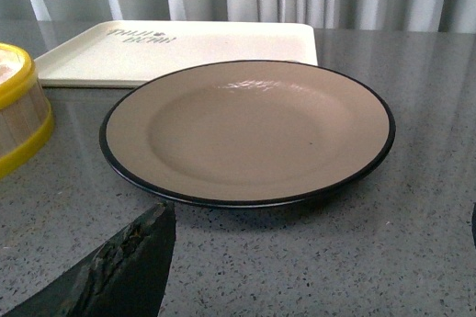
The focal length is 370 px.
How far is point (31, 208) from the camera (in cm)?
26.4
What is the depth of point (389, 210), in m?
0.264
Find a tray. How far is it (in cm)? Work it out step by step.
Location: (119, 52)
Endpoints: (43, 54), (315, 54)
Apparent size = 315 - 43 = 272 px
Real size: about 38.7 cm
Distance from the camera = focal length * real size / apparent size = 370 * 38.7 / 272 = 52.6 cm
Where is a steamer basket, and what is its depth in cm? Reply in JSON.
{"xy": [23, 123], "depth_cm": 30.9}
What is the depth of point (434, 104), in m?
0.418
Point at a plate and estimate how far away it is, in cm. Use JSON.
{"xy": [252, 132], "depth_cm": 32.4}
